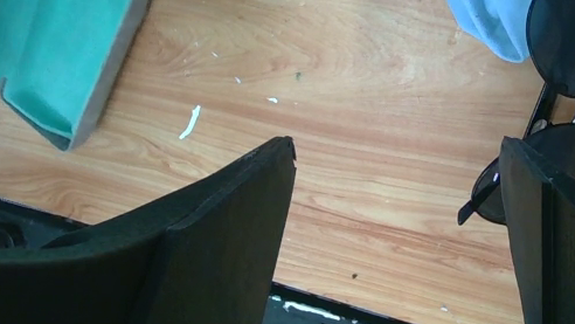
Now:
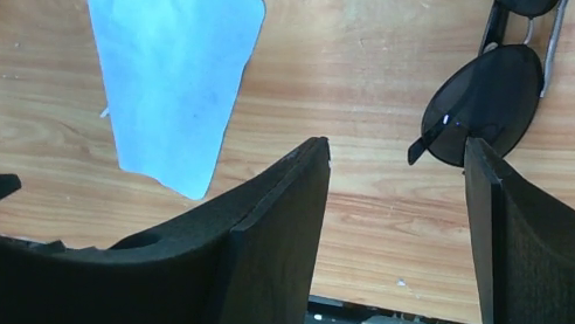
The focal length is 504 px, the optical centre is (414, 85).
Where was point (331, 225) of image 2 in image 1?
[382, 252]
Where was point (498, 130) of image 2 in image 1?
hidden
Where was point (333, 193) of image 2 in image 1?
[386, 226]
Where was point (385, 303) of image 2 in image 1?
[427, 323]
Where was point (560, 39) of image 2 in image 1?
out of view
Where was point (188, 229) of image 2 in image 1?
on the gripper
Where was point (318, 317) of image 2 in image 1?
out of view
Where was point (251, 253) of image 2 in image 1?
on the gripper
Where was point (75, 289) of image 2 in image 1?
on the gripper
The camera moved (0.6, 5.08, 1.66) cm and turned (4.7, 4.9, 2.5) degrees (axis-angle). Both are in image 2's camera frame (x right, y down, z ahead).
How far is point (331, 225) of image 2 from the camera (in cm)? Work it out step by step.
Match in image 1: (382, 252)
Lens distortion: small
With the camera's turn undone = (382, 252) rotated by (-4.7, -4.9, -2.5) degrees = (345, 303)
Shift in y = 303 - 225 = 78 px
Pixels from centre = 303 - 85 = 218 px
Depth = (focal length · move down - pixels from centre · move ahead) / shift = (504 · 5.08 - 218 · 1.66) / 78 = (2560.32 - 361.88) / 78 = 2198.44 / 78 = 28.2 cm
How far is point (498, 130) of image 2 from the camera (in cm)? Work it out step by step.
Match in image 1: hidden, so can't triangulate
Depth by eye ≈ 22.7 cm
